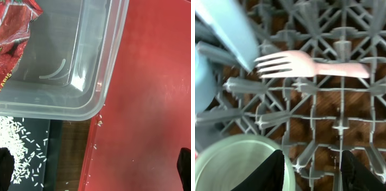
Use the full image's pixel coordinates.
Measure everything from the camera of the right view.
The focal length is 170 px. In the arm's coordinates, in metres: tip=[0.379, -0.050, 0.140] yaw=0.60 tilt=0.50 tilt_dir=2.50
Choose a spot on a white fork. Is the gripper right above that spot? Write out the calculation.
White fork: pixel (309, 67)
Going straight down, the gripper lands at: (330, 124)
Gap right in the picture ≈ -0.011 m
Gap up in the picture ≈ 0.061 m
Picture right, in the arm's axes = (cos(yaw), sin(yaw)) = (cos(0.60), sin(0.60)) = (0.825, 0.565)
Picture up, in the arm's axes = (-sin(yaw), cos(yaw)) = (-0.565, 0.825)
Move = gap right × picture right + gap up × picture up = -0.011 × (0.825, 0.565) + 0.061 × (-0.565, 0.825) = (-0.044, 0.044) m
Target = tip + move = (0.379, -0.050) + (-0.044, 0.044) = (0.335, -0.006) m
Length of the move = √((-0.044)² + 0.044²) = 0.062 m
Lined up (within 0.02 m)? 0.062 ≥ 0.02, so no
